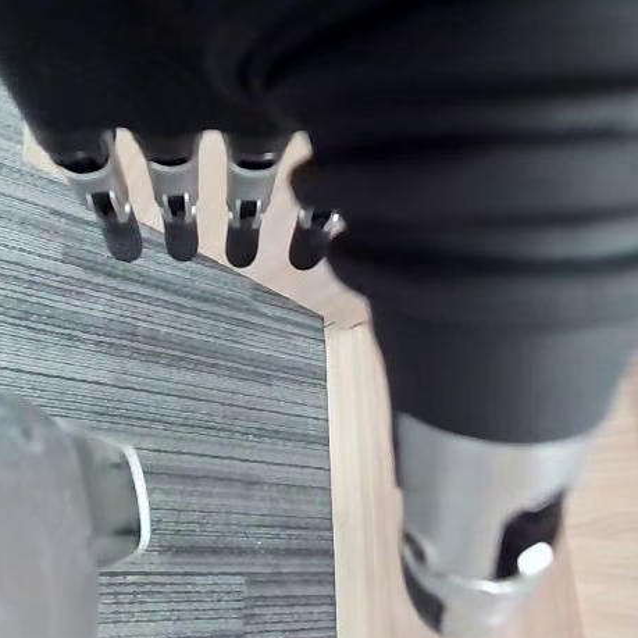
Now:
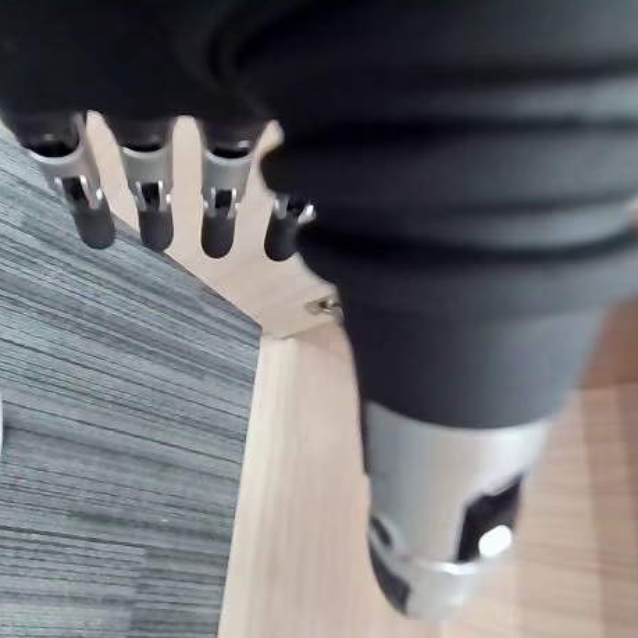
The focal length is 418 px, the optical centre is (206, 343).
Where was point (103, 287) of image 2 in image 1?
[153, 305]
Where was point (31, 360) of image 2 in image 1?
[95, 394]
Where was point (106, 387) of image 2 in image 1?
[174, 409]
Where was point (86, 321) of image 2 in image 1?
[143, 344]
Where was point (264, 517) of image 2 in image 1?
[366, 525]
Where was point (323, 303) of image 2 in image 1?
hidden
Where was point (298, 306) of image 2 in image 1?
hidden
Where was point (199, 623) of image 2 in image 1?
out of view
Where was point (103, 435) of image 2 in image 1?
[181, 461]
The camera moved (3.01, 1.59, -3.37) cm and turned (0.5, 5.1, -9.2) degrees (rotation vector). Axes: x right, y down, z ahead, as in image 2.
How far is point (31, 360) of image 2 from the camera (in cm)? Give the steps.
In image 1: (95, 394)
Lens distortion: small
With the camera's turn undone = (95, 394) rotated by (-0.5, -5.1, 9.2) degrees = (47, 377)
Parallax in y = 377 - 360 = 17 px
Pixels from centre = 377 - 343 = 34 px
Depth = (focal length * move down - pixels from centre * move ahead) / parallax = (418 * 1.59 - 34 * (-3.37)) / 17 = (664.62 - (-114.58)) / 17 = 779.2 / 17 = 45.8 cm
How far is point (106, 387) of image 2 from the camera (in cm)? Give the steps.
In image 1: (174, 409)
Lens distortion: small
With the camera's turn undone = (174, 409) rotated by (-0.5, -5.1, 9.2) degrees = (126, 404)
Parallax in x = 126 - 106 = 20 px
Pixels from centre = 126 - 206 = -80 px
Depth = (focal length * move right - pixels from centre * move ahead) / parallax = (418 * 3.01 - (-80) * (-3.37)) / 20 = (1258.18 - 269.6) / 20 = 988.58 / 20 = 49.4 cm
